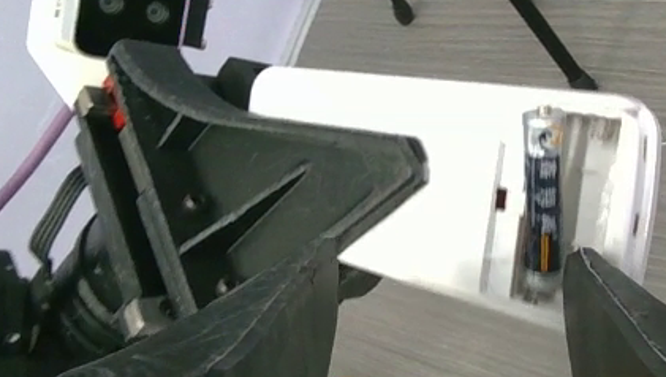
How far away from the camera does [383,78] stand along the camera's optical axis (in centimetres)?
18.5

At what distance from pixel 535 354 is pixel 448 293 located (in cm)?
34.4

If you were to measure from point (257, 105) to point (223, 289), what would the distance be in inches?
2.25

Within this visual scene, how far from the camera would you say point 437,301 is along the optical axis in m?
0.546

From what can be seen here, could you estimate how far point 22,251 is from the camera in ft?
2.252

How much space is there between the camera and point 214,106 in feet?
0.714

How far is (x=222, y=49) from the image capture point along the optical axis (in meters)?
0.791

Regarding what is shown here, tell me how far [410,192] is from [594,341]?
7.2cm

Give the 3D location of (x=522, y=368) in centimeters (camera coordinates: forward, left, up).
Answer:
(48.1, -13.8, -13.0)

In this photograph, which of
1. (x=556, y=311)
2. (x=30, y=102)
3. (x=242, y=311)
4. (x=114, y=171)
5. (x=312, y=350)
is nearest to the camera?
(x=242, y=311)

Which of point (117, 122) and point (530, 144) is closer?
point (530, 144)

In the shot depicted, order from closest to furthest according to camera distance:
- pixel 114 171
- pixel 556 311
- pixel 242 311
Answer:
pixel 242 311 → pixel 556 311 → pixel 114 171

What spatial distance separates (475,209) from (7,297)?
0.182 m

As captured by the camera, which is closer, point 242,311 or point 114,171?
point 242,311

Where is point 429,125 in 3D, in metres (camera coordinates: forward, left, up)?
(0.172, -0.025, 0.016)

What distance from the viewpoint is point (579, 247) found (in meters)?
0.136

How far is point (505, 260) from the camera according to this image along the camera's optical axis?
0.513 feet

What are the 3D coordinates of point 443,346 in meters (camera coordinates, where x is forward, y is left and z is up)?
(0.529, -0.087, -0.123)

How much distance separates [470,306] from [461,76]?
8.35 inches

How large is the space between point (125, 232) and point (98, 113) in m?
0.044

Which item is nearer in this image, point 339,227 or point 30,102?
point 339,227

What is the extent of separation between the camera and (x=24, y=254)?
2.254 feet

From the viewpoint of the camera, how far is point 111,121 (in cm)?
24.5
